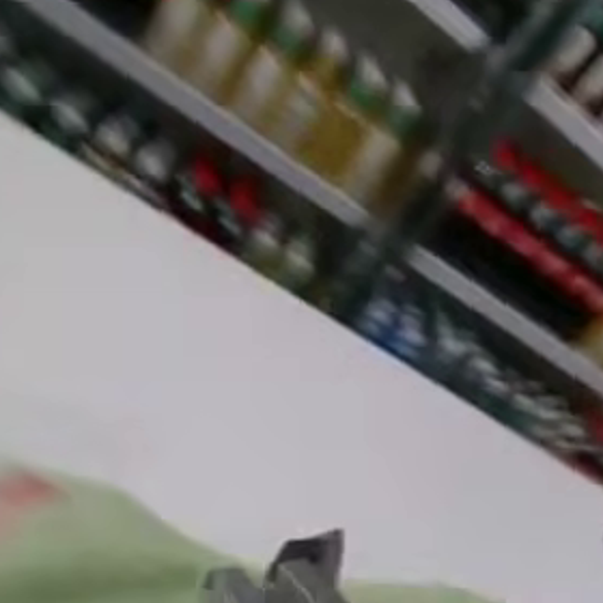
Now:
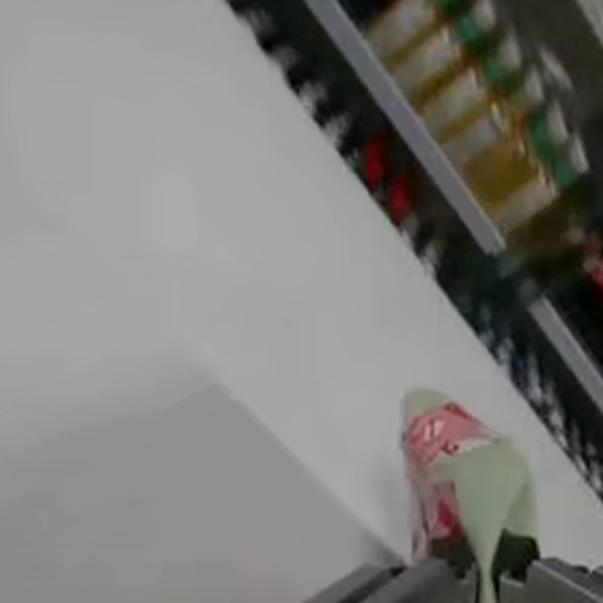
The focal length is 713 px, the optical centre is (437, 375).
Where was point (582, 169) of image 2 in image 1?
[410, 108]
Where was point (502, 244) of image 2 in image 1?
[363, 211]
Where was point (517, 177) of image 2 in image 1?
[352, 140]
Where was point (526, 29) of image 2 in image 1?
out of view
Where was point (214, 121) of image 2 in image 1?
out of view
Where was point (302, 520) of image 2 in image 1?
out of view
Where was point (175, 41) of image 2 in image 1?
out of view
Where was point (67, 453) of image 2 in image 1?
out of view
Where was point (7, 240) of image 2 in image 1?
out of view
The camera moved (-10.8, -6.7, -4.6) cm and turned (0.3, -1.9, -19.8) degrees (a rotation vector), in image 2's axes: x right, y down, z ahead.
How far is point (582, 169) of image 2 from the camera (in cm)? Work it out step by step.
In image 1: (410, 108)
Lens distortion: small
Without the rotation = (410, 108) rotated by (-0.3, 1.9, 19.8) degrees = (525, 122)
Shift in x = 525 − 582 = -57 px
Pixels from centre = 525 − 437 = 88 px
Depth = (focal length × move right − pixels from centre × move ahead) ÷ shift = (713 × (-10.8) − 88 × (-4.6)) ÷ (-57) = (-7700.4 − (-404.8)) ÷ (-57) = -7295.6 ÷ (-57) = 128.0 cm
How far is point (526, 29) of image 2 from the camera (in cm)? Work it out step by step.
In image 1: out of view, so can't triangulate
Depth by eye ≈ 140.8 cm
